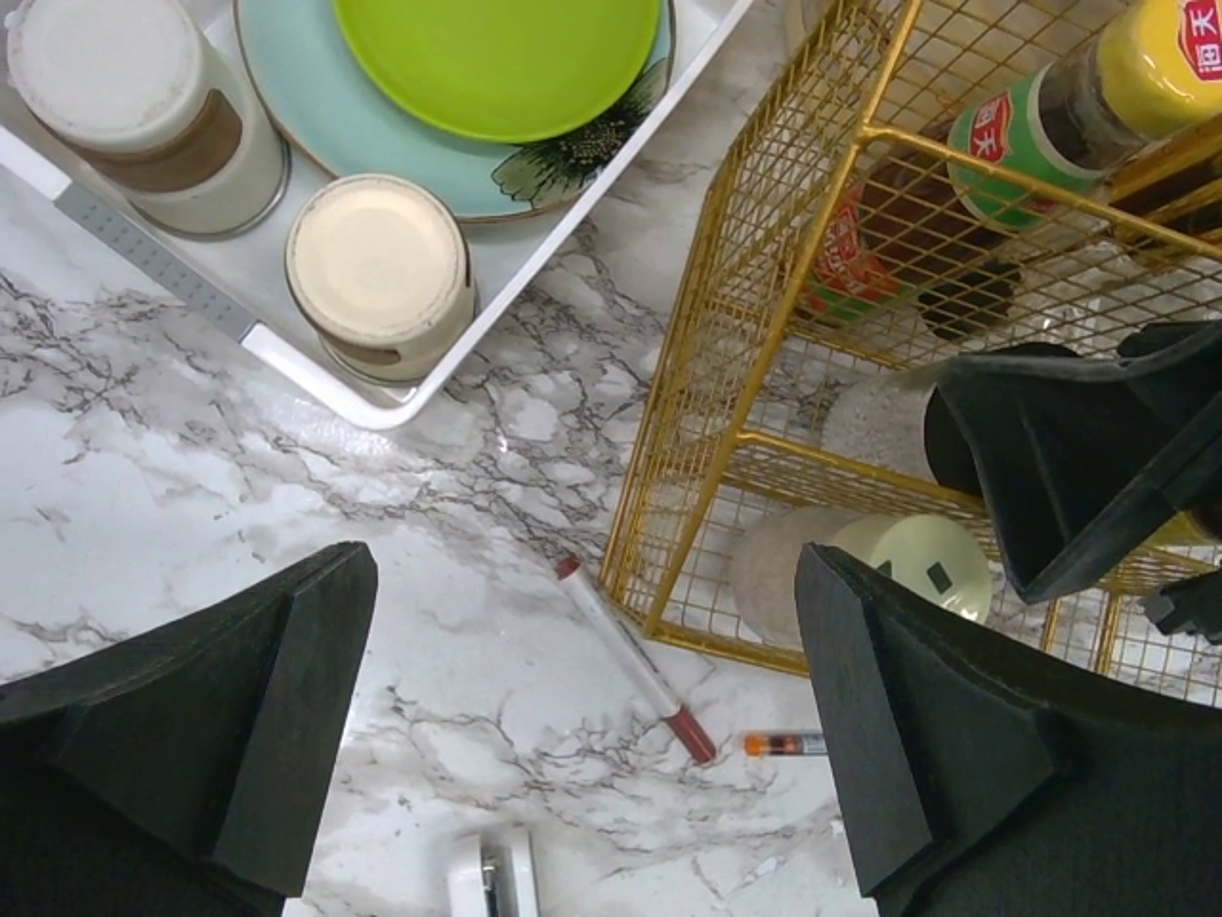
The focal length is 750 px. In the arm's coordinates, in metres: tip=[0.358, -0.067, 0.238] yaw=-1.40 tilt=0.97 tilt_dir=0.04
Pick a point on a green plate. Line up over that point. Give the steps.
Green plate: at (503, 71)
Going straight down, the gripper lands at: (520, 542)
Offset right in the image: about -0.012 m
Offset up in the image: about 0.225 m
Image right, in the arm's axes = (cos(yaw), sin(yaw)) = (cos(-1.40), sin(-1.40)) = (0.170, -0.985)
Image up, in the arm's axes = (-sin(yaw), cos(yaw)) = (0.985, 0.170)
Move = offset right * image right + offset up * image up = -0.012 * (0.170, -0.985) + 0.225 * (0.985, 0.170) = (0.220, 0.050) m
Target = tip + move = (0.358, -0.067) + (0.220, 0.050) = (0.578, -0.017) m
Length of the move = sqrt(0.220^2 + 0.050^2) = 0.226 m
Already lined up (within 0.02 m)? 0.226 >= 0.02, so no
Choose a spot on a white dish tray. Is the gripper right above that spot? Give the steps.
White dish tray: at (243, 266)
Going straight down, the gripper lands at: (520, 542)
Offset right in the image: about -0.131 m
Offset up in the image: about 0.129 m
Image right, in the arm's axes = (cos(yaw), sin(yaw)) = (cos(-1.40), sin(-1.40)) = (0.170, -0.985)
Image up, in the arm's axes = (-sin(yaw), cos(yaw)) = (0.985, 0.170)
Move = offset right * image right + offset up * image up = -0.131 * (0.170, -0.985) + 0.129 * (0.985, 0.170) = (0.105, 0.151) m
Target = tip + move = (0.358, -0.067) + (0.105, 0.151) = (0.463, 0.084) m
Length of the move = sqrt(0.105^2 + 0.151^2) = 0.184 m
Lined up (within 0.02 m)? 0.184 >= 0.02, so no
